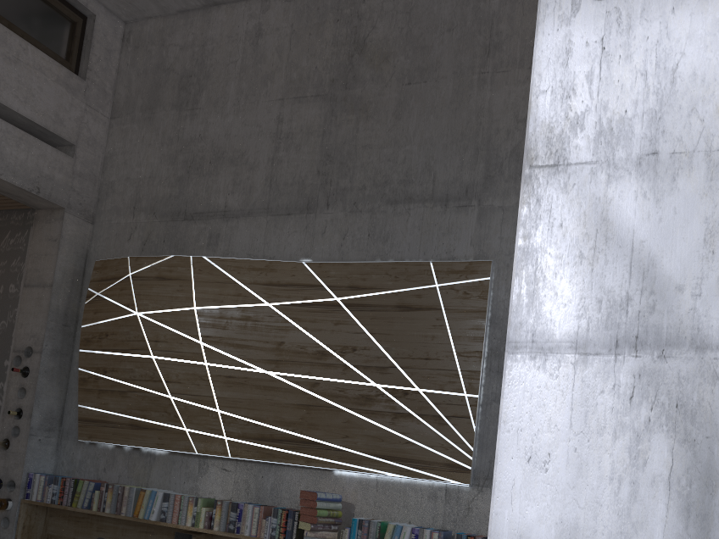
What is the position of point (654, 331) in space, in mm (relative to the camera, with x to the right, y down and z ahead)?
(510, 106, 1270)

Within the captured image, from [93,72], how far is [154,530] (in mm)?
3997

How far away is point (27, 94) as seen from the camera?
6.29 metres

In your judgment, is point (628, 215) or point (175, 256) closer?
point (628, 215)

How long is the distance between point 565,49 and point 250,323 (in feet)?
14.3

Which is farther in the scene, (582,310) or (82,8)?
(82,8)

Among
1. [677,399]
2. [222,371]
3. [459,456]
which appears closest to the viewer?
[677,399]

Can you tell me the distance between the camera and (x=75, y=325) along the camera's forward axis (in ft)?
21.5

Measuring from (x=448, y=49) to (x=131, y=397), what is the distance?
357 cm

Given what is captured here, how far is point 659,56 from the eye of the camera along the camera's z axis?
1.41m

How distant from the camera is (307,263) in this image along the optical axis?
18.6 ft

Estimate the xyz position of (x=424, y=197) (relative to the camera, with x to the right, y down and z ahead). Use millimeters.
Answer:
(466, -501, 5457)

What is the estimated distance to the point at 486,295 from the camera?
197 inches

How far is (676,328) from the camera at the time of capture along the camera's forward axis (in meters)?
1.26

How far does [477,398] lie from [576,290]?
11.8 feet

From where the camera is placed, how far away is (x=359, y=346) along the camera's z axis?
17.4ft

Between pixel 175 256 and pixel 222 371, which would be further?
pixel 175 256

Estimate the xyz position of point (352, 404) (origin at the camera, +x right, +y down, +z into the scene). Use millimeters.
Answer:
(-52, 946, 5168)

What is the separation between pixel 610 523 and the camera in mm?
1204

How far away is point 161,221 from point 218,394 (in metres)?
1.72

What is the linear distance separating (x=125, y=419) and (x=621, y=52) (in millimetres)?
5283

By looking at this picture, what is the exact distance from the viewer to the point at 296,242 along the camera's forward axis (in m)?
5.83

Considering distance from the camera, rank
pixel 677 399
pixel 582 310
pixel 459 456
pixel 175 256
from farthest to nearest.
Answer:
pixel 175 256 > pixel 459 456 > pixel 582 310 > pixel 677 399
